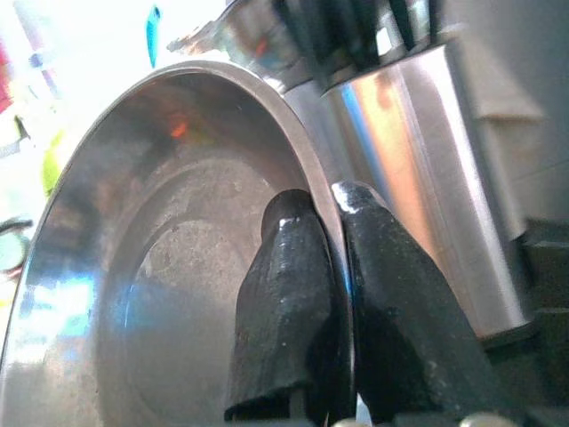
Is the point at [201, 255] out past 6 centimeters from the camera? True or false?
True
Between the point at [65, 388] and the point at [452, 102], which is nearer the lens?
The point at [65, 388]
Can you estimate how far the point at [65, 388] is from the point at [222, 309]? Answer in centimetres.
9.8 centimeters
